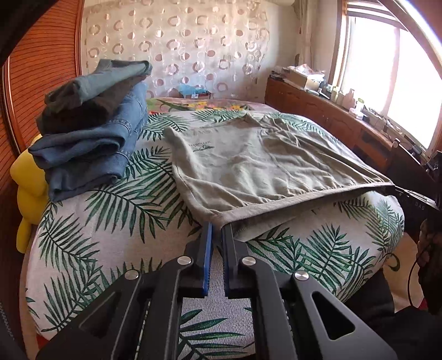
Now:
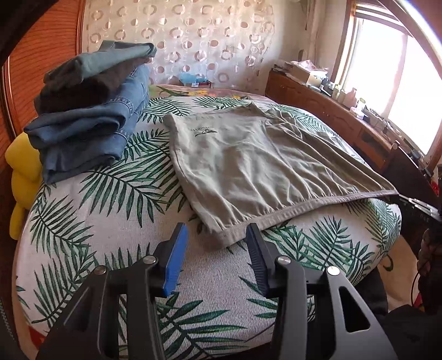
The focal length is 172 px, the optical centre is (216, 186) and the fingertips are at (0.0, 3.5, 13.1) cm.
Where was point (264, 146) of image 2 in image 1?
[261, 157]
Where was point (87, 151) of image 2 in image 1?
[90, 171]
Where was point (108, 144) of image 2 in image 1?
[109, 164]
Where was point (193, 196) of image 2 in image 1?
[196, 210]
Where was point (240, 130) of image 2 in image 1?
[237, 143]
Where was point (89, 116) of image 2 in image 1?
[90, 138]
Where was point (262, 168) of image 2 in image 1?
[260, 178]
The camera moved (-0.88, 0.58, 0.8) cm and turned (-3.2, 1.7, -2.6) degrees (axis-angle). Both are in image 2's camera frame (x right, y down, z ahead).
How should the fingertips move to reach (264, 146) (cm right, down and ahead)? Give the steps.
Same point in image 1: (261, 157)
Lens distortion: small
Corrected for the turn = (261, 157) rotated by (3.2, -1.7, 2.6) degrees = (258, 149)
Parallax in x = 258 − 264 = -6 px, too small to triangulate
Depth by eye ≈ 24.1 cm
Right of the camera ≈ 7.1 cm
Down from the camera ≈ -5.9 cm
From the fingertips = (right, down, depth) − fingertips = (7.1, -5.9, 24.1) − (0.0, 3.5, 13.1) = (7.1, -9.4, 11.0) cm
Is that point where the fingertips would close? no
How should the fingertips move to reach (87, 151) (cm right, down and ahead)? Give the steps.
Same point in image 1: (90, 171)
Lens distortion: too large to triangulate
Depth by eye ≈ 16.0 cm
Right of the camera ≈ -15.5 cm
Down from the camera ≈ -4.3 cm
From the fingertips = (right, down, depth) − fingertips = (-15.5, -4.3, 16.0) − (0.0, 3.5, 13.1) = (-15.5, -7.8, 2.9) cm
Is that point where the fingertips would close? no
